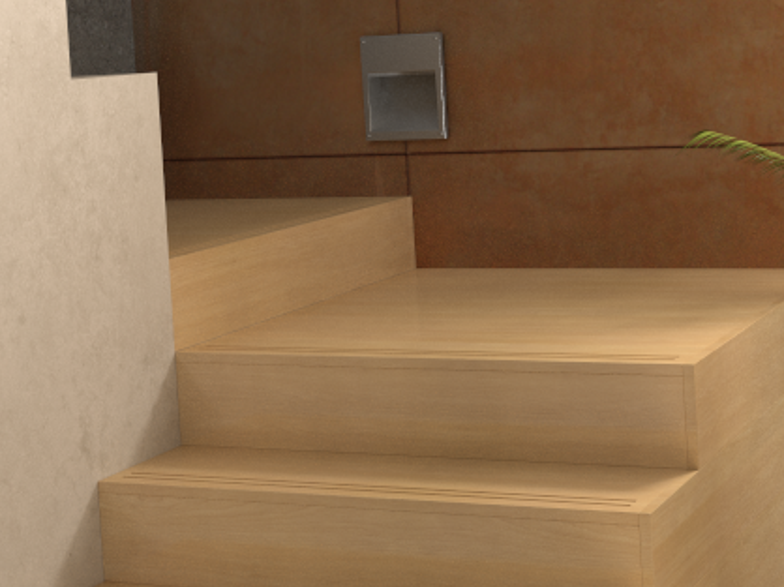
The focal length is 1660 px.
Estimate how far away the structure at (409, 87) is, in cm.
414.9
